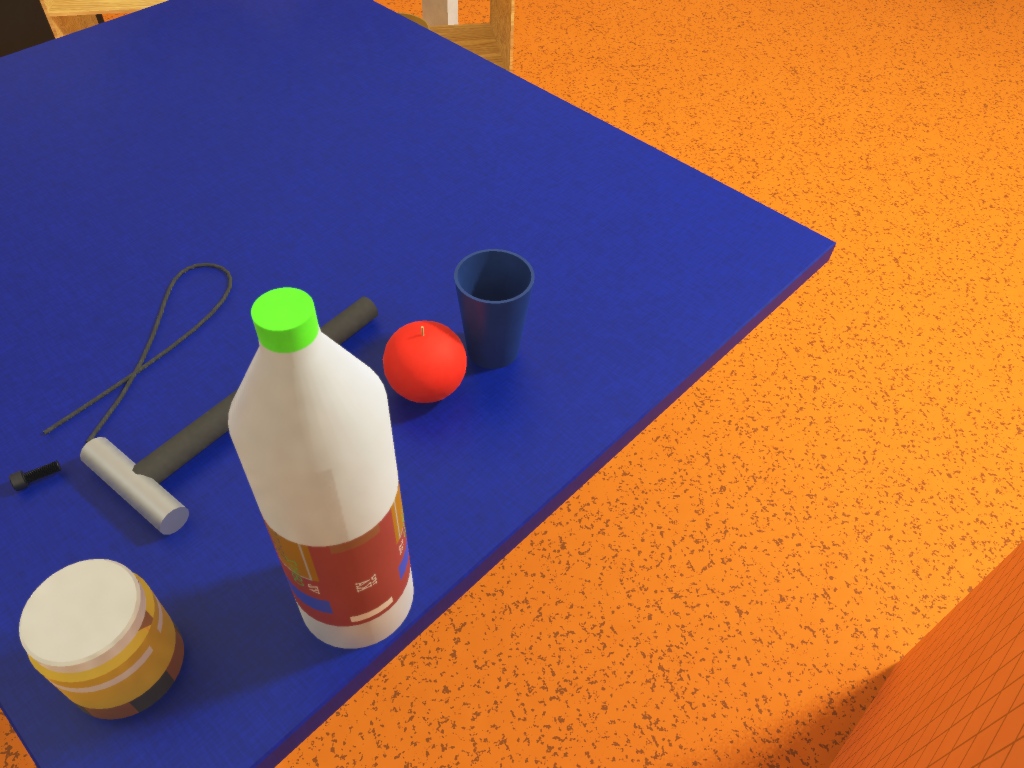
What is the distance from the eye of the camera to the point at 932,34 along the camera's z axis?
2.657 meters

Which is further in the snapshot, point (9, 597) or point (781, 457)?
point (781, 457)

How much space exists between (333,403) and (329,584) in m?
0.160

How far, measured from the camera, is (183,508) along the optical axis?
65.3 cm

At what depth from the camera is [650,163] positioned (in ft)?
3.337

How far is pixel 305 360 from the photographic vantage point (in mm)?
403

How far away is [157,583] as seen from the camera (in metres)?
0.630

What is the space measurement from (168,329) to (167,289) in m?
0.056

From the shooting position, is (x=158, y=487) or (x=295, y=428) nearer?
(x=295, y=428)

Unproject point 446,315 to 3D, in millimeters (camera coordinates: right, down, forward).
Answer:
(-68, -71, 831)

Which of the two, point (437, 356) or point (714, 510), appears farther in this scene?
point (714, 510)

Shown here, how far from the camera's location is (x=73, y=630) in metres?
0.505

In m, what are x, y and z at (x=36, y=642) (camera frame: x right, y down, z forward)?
(-0.295, 0.160, 0.500)

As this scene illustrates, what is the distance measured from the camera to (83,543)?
0.651 m

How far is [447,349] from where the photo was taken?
71.4 centimetres

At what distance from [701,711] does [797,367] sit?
766 millimetres

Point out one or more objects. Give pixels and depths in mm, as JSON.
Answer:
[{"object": "cup", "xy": [493, 319], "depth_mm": 722}, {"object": "bolt", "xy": [38, 473], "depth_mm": 681}]

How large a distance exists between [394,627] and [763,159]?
6.241ft
